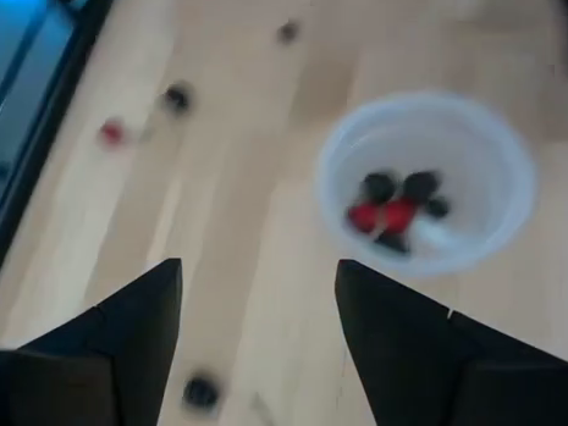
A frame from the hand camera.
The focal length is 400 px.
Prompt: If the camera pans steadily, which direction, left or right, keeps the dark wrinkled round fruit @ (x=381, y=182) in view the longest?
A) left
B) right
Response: B

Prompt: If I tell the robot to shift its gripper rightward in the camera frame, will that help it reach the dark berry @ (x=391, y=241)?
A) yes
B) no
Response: A

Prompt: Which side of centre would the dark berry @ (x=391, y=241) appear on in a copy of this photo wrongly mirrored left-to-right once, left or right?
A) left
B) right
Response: A

